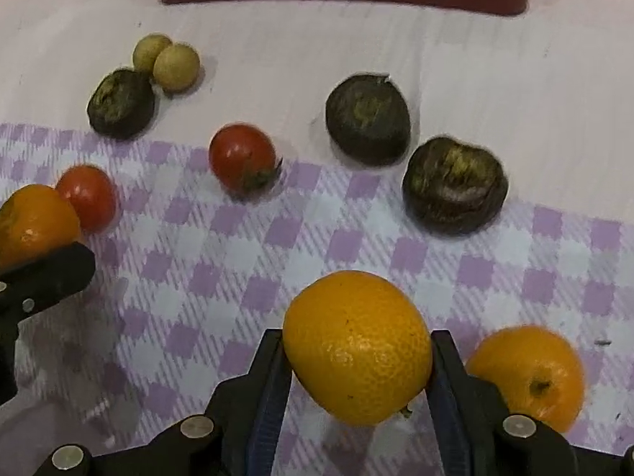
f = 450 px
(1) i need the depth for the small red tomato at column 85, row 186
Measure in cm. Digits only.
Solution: 17.0
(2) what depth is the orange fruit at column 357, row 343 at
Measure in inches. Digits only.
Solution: 3.7
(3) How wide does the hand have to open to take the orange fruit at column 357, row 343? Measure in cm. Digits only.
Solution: 3.2
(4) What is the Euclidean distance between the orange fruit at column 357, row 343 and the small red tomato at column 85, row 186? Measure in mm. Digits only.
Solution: 148
